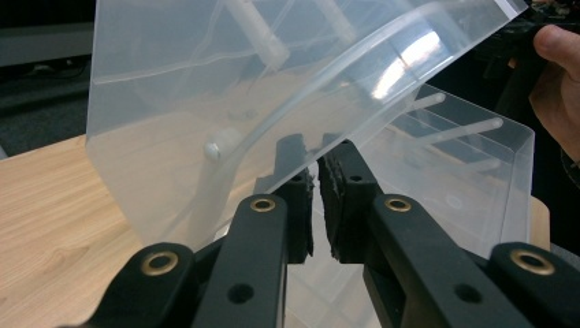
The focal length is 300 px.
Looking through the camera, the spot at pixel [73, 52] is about 148.2 centimeters away.
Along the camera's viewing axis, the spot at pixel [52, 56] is 142.4 centimeters out.
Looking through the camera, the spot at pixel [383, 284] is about 7.6 centimeters away.
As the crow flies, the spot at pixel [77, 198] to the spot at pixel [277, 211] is 35.3 centimeters.
